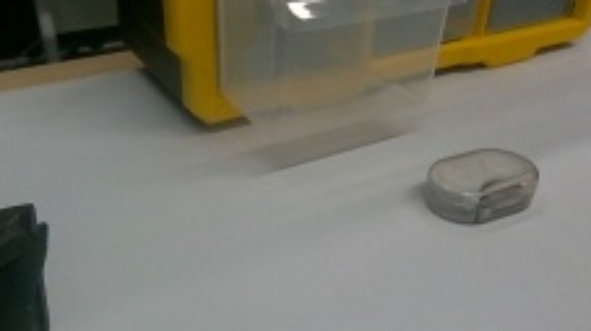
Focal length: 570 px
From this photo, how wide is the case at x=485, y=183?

Approximately 6.1 centimetres.

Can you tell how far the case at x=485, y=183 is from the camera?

29.8 centimetres or so.

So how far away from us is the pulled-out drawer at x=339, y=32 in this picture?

It's 29.5 centimetres away.

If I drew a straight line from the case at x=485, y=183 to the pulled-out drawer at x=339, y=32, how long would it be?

Close to 11.0 centimetres.

